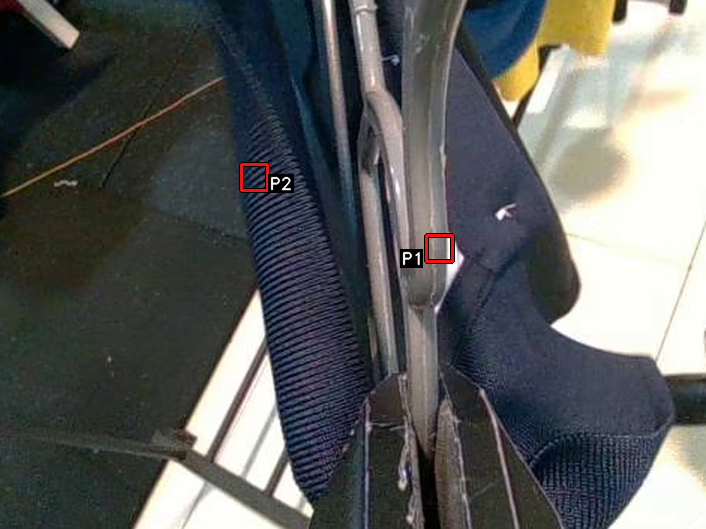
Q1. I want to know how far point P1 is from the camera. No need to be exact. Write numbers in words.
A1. eight centimetres

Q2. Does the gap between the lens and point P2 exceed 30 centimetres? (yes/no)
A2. no

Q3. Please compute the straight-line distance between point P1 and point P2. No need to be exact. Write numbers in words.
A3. six centimetres

